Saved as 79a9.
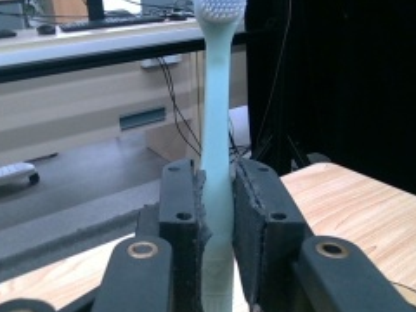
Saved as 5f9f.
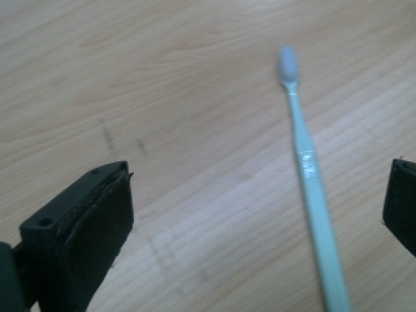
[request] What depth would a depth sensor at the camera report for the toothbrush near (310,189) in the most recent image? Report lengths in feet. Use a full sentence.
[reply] The distance from the camera to the toothbrush near (310,189) in the most recent image is 0.6 ft.
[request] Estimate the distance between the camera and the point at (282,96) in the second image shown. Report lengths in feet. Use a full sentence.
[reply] The point at (282,96) in the second image shown is at a depth of 0.7 ft.
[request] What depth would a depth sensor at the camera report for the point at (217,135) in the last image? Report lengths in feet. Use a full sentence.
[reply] In camera coordinates, the point at (217,135) in the last image has a depth of 0.7 ft.
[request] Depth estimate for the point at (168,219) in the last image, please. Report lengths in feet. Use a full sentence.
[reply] The distance from the camera to the point at (168,219) in the last image is 0.6 ft.
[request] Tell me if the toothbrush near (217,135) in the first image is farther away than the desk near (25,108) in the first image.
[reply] nope
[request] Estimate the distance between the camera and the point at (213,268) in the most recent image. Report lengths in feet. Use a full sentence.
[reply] The picture puts the point at (213,268) in the most recent image at a depth of 0.6 ft.
